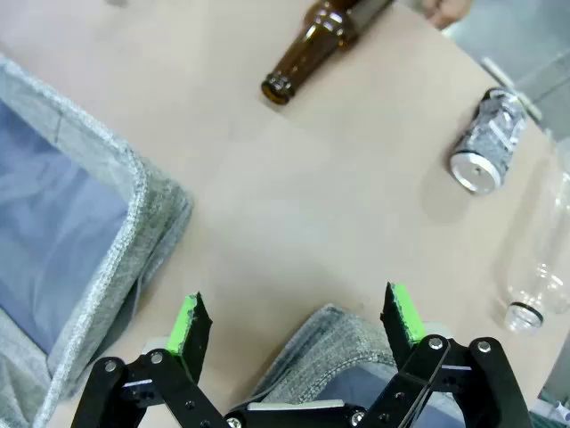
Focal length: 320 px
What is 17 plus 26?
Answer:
17 plus 26 is 43.
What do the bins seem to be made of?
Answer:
They seem to be made of woven fabric.
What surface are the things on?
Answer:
A plain beige tabletop
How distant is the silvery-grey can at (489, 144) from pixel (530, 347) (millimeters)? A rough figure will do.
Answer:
approx. 226 millimetres
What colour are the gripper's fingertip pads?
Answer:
The fingertip pads are bright green.
